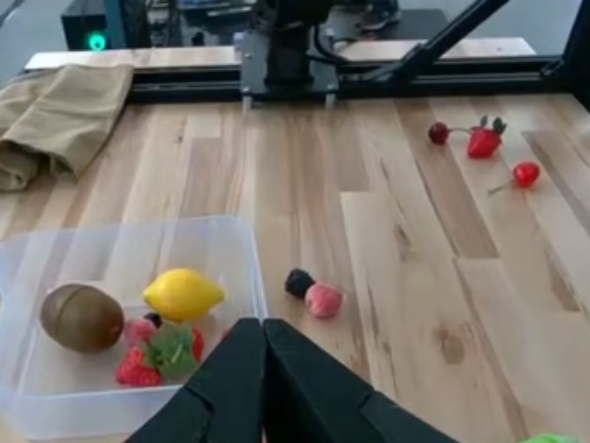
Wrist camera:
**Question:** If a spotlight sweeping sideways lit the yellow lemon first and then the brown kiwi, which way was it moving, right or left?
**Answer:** Left.

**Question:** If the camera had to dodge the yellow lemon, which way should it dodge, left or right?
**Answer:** Right.

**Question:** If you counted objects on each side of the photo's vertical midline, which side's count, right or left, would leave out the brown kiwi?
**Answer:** Right.

